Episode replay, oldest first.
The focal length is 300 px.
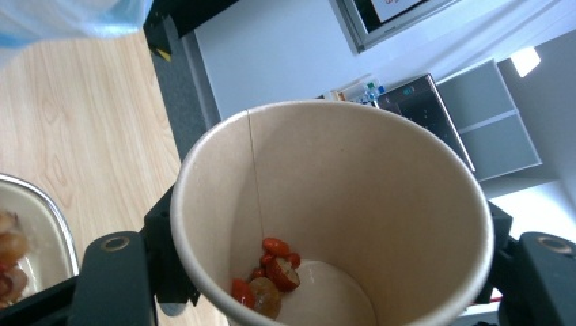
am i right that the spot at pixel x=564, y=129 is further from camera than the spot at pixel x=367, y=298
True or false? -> true
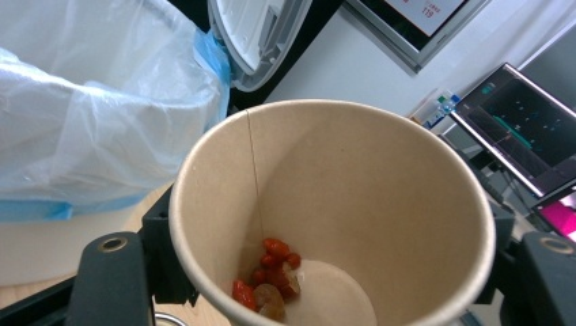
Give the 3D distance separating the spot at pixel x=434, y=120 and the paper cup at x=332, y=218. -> 152.5 cm
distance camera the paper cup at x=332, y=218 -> 13.2 cm
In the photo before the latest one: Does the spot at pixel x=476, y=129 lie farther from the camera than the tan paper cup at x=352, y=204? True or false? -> true
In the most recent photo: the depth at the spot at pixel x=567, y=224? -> 130.7 cm
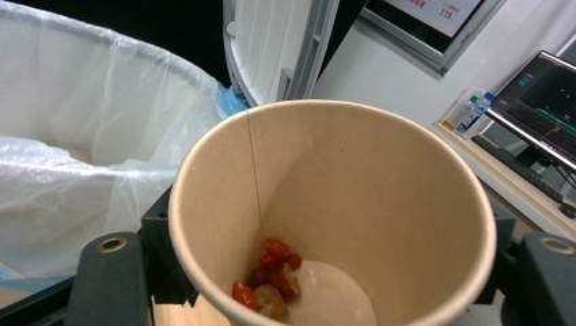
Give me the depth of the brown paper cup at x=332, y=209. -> 13.2 cm
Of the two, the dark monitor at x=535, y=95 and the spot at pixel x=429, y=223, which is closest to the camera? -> the spot at pixel x=429, y=223
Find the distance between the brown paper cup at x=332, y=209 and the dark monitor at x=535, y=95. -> 180.4 cm
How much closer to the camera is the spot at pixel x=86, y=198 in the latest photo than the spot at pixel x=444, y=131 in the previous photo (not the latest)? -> 174.1 cm
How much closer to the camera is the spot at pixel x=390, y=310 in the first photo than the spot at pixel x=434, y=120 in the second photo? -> 136.0 cm
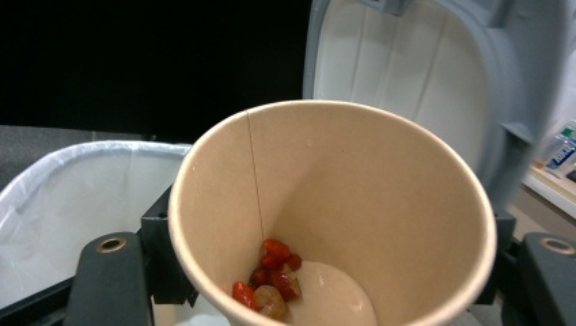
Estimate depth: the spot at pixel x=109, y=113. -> 86.0 cm
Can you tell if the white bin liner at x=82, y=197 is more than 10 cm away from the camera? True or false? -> true
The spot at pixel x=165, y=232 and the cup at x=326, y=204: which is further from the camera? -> the cup at x=326, y=204
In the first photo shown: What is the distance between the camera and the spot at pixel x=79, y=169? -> 33.9 cm
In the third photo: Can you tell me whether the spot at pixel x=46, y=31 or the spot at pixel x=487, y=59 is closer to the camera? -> the spot at pixel x=46, y=31
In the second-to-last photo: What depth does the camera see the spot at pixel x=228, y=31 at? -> 28.7 cm
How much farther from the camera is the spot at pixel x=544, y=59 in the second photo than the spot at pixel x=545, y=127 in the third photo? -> 26.3 cm
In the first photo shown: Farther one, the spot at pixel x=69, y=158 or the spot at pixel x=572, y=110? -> the spot at pixel x=572, y=110
